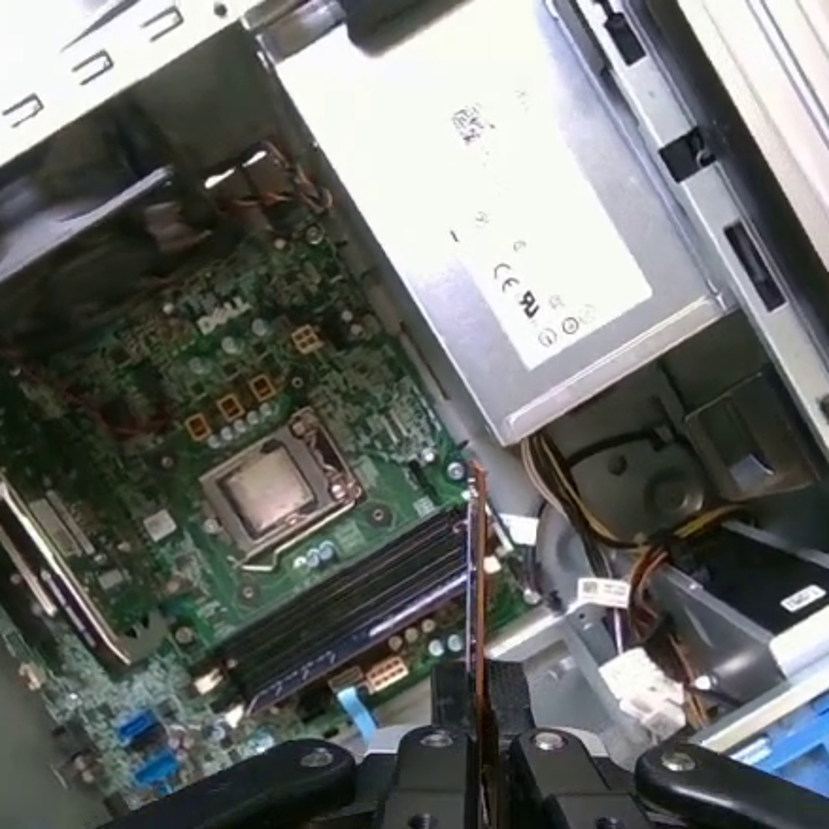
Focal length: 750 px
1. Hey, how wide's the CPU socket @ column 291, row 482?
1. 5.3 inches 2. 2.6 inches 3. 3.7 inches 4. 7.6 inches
2
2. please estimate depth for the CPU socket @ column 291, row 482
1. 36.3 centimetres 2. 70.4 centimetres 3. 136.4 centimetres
1
